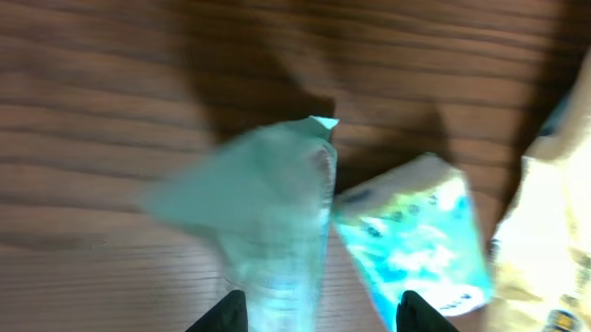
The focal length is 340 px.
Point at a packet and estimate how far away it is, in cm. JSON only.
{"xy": [404, 214], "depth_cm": 12.8}
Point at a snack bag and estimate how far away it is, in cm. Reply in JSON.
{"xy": [571, 312], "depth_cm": 16.2}
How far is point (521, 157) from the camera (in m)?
0.168
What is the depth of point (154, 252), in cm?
14.8
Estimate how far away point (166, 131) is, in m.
0.130
